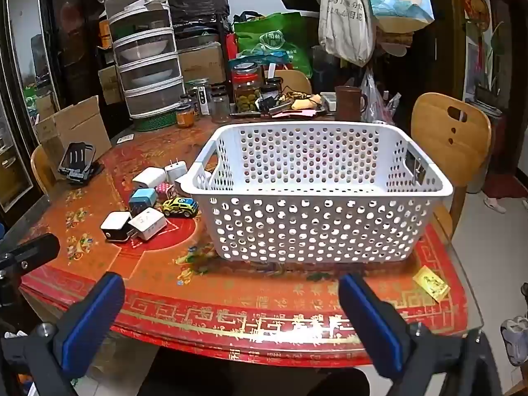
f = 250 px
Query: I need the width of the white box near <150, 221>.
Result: Around 4.9 cm, I'd say.
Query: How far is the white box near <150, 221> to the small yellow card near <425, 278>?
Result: approx 41.8 cm
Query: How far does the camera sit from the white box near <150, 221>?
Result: Roughly 39.5 cm.
